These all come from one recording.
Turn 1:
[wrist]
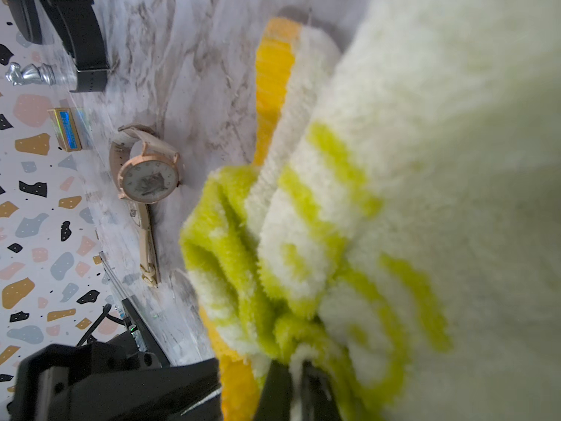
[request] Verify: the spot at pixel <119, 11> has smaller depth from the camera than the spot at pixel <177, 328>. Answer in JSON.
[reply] {"estimate": true}
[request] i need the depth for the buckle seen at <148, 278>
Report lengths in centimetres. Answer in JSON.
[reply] {"estimate_cm": 27.0}
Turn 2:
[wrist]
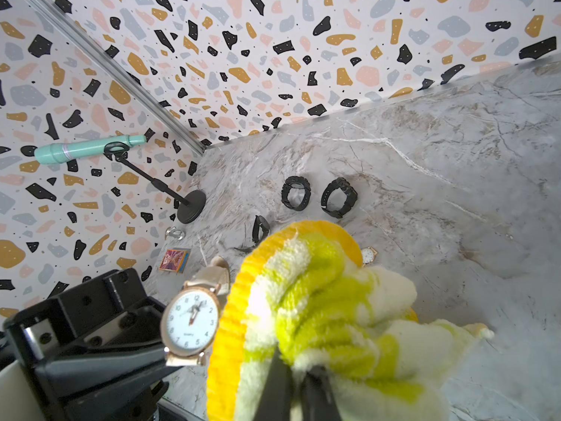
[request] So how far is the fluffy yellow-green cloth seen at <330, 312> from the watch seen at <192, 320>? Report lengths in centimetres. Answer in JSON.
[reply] {"estimate_cm": 8.0}
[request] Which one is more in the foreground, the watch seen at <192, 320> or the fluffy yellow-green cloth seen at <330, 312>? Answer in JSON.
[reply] {"estimate": "fluffy yellow-green cloth"}
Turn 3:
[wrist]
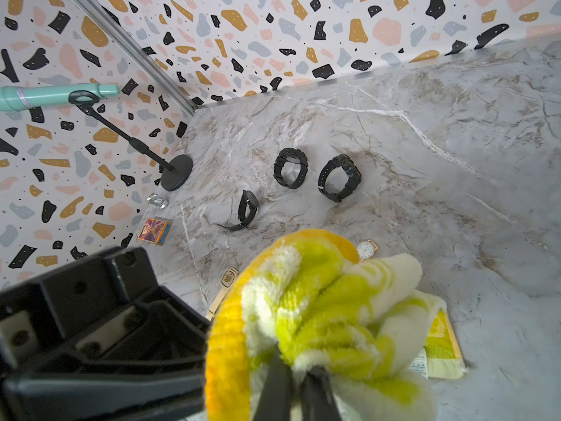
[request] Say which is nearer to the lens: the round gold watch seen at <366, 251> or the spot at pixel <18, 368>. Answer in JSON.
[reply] {"estimate": "spot at pixel <18, 368>"}
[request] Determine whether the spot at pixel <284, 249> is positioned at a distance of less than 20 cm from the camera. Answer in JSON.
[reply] {"estimate": true}
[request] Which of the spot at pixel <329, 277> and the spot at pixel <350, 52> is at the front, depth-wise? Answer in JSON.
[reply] {"estimate": "spot at pixel <329, 277>"}
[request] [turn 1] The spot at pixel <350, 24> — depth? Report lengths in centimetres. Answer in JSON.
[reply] {"estimate_cm": 6.0}
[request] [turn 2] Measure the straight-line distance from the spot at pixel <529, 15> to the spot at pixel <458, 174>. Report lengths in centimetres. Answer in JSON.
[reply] {"estimate_cm": 30.7}
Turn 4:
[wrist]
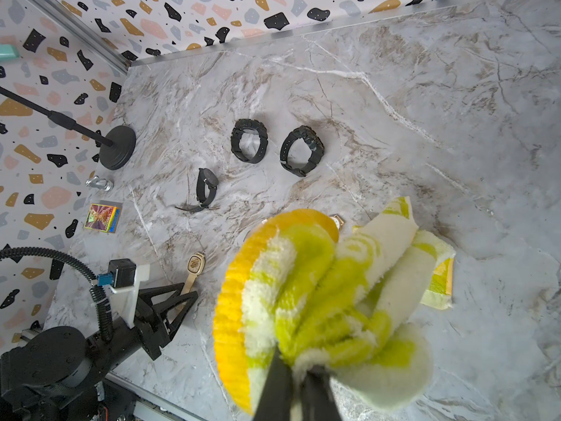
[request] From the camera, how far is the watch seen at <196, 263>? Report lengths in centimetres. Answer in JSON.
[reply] {"estimate_cm": 49.5}
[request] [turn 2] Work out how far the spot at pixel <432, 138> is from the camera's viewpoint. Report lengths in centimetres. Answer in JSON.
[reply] {"estimate_cm": 51.1}
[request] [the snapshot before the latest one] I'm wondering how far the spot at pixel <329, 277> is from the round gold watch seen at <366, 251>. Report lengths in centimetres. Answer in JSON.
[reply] {"estimate_cm": 32.3}
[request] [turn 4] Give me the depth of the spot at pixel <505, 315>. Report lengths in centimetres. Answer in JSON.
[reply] {"estimate_cm": 29.5}
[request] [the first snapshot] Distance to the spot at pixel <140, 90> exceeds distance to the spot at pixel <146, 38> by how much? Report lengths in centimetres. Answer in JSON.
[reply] {"estimate_cm": 2.7}
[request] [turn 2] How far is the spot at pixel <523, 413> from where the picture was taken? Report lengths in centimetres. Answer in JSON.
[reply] {"estimate_cm": 28.3}
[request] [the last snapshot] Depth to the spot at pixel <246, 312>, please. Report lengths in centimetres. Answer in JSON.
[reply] {"estimate_cm": 9.3}
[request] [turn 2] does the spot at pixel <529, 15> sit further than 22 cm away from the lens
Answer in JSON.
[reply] {"estimate": true}
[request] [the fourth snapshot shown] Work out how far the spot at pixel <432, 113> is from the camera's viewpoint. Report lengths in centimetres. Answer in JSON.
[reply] {"estimate_cm": 38.5}
